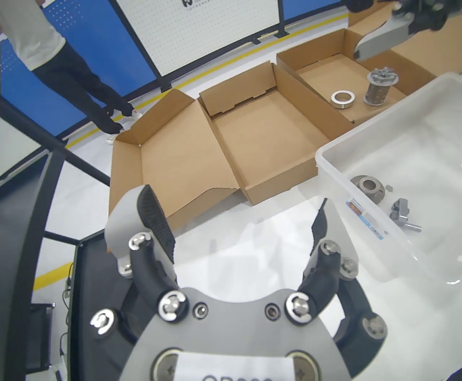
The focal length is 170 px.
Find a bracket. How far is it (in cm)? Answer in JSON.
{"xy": [402, 216], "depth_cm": 23.6}
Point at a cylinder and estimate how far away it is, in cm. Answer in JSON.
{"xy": [378, 86], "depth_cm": 32.1}
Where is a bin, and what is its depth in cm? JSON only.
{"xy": [361, 144], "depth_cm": 26.9}
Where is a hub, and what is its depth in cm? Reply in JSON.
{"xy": [369, 186], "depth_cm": 27.9}
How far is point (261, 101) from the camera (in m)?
0.45
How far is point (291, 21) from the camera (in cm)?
164.7
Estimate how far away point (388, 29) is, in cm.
13.6
